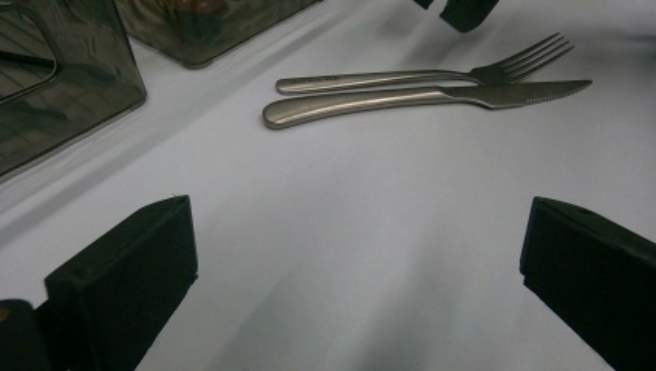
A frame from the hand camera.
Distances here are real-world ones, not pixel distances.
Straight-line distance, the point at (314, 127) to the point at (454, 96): 9.1 cm.
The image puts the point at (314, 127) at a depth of 18.6 cm.
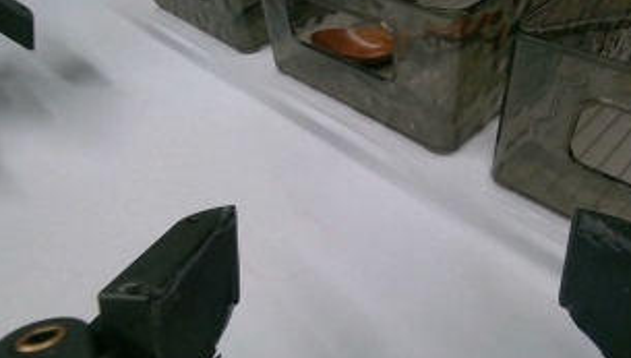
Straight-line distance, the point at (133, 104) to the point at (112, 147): 4.5 cm.
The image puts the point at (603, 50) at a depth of 25.0 cm.
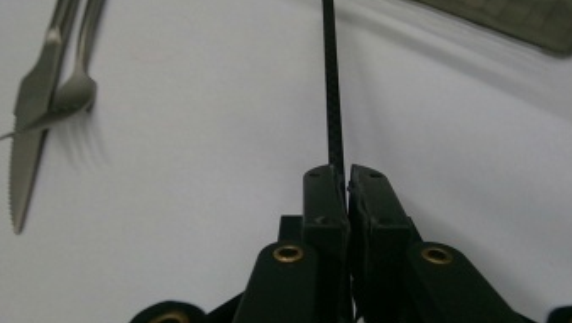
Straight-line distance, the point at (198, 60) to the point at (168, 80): 2.0 cm.
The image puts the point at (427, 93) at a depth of 16.4 cm.
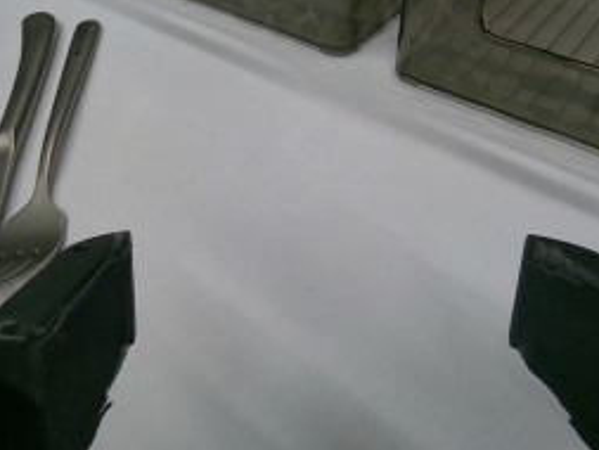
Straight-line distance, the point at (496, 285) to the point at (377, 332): 3.9 cm.
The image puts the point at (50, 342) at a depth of 6.2 cm.
